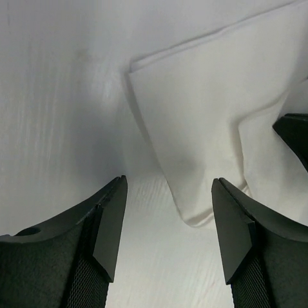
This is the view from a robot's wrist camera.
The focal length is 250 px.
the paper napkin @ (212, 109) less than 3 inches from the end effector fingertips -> Yes
